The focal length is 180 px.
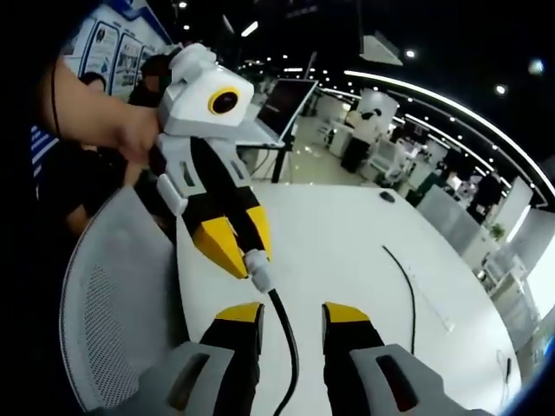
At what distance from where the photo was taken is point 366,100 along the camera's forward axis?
4.406m

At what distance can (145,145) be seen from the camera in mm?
113

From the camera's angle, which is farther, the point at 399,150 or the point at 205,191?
the point at 399,150

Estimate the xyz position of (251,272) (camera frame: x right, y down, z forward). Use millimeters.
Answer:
(-24, 40, 124)

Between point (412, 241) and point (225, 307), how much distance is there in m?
0.707

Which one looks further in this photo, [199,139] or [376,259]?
[376,259]

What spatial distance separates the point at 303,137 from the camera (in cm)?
459.1

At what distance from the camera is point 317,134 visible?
4.530m

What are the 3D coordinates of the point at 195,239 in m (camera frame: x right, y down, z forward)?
(-0.062, 0.016, 0.115)

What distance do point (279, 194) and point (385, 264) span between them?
400mm

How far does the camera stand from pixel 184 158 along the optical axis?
12.1cm

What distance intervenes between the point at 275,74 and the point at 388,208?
539.1cm

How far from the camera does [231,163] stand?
15.9cm

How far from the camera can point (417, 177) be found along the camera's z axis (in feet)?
13.606

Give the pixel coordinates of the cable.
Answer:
[286,333]

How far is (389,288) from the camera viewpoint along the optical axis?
39.5 cm

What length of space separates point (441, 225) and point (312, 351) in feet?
3.443

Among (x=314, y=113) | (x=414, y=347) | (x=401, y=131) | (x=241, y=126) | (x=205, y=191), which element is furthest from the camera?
(x=314, y=113)
